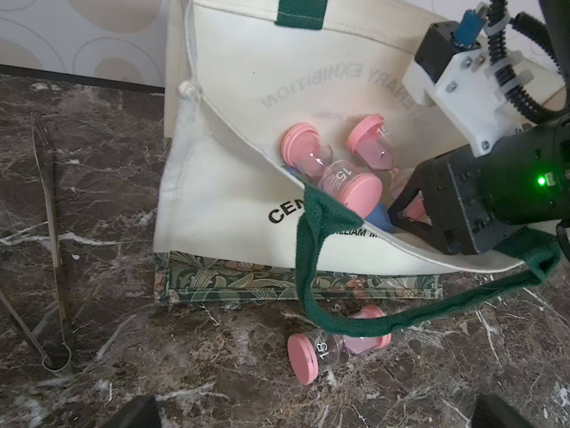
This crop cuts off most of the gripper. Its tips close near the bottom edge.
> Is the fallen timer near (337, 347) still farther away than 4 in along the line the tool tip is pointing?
yes
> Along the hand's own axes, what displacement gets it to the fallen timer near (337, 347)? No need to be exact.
right: 2 cm, down: 15 cm, forward: 17 cm
